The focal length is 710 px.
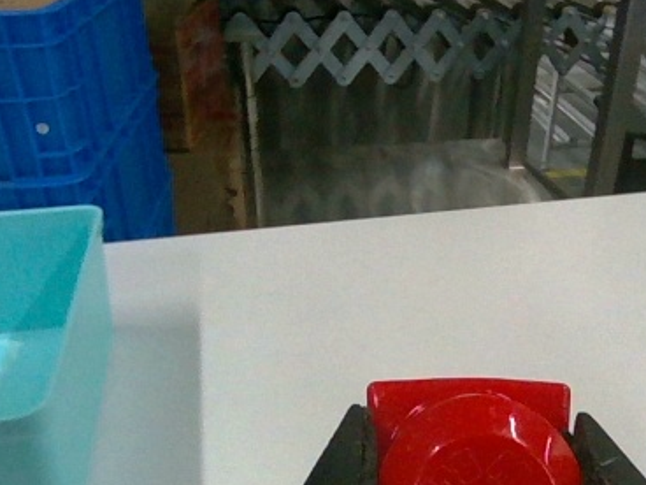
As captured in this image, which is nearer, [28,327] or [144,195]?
[28,327]

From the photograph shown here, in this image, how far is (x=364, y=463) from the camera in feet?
0.27

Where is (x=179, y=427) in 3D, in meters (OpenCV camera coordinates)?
(-0.095, 0.124, 0.476)

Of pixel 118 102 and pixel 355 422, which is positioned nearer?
pixel 355 422

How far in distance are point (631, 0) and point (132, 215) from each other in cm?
76.8

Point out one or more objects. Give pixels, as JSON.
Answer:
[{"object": "white table", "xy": [529, 303]}]

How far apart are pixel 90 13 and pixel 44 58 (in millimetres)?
131

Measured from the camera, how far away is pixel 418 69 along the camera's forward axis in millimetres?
2278

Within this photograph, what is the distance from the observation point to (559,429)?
0.09 metres

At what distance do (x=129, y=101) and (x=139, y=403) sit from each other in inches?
20.73

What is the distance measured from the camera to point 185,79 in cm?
113.0

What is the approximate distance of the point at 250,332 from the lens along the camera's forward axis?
22.44 inches

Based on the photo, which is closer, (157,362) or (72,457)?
(72,457)

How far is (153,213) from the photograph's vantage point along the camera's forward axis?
1.02m

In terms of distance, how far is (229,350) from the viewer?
0.55 metres

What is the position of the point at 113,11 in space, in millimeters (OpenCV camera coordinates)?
(-243, -268, 872)

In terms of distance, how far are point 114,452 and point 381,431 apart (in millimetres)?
409

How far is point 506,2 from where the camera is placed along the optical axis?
66.49 inches
